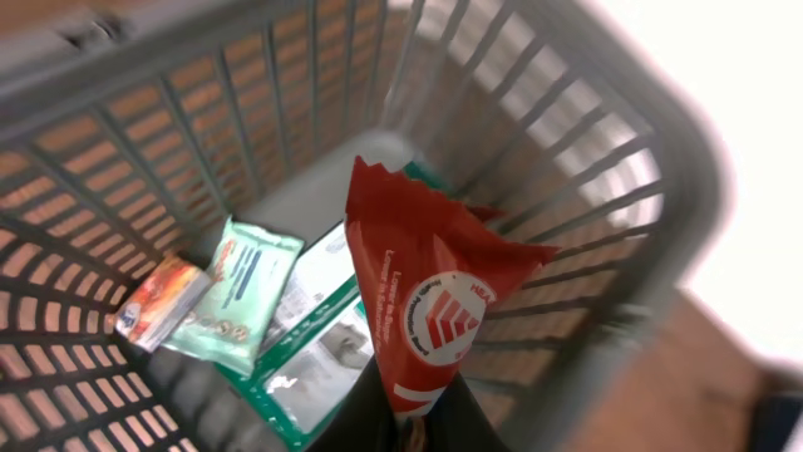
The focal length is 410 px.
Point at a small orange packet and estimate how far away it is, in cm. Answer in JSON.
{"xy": [157, 301], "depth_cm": 33.3}
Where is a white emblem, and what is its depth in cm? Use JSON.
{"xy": [427, 315], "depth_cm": 7.4}
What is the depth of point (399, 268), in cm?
7.7
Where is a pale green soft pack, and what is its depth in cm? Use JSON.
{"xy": [240, 295], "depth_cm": 37.6}
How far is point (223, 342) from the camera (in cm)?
36.2
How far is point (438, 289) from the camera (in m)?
0.075
